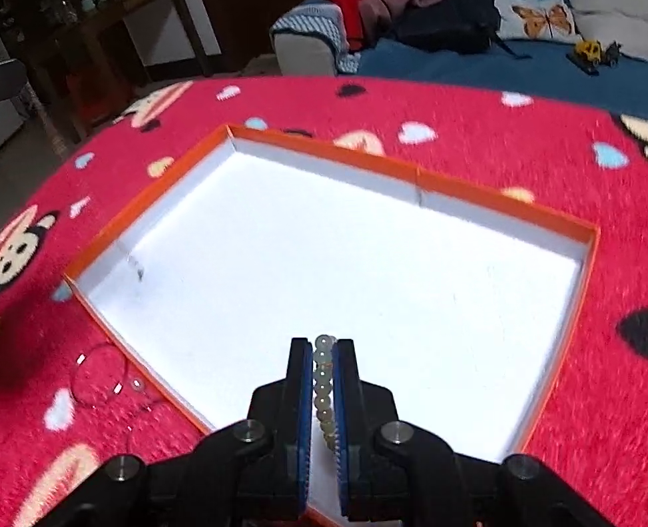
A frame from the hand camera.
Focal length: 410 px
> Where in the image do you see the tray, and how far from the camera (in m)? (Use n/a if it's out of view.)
x=346, y=258, 0.248 meters
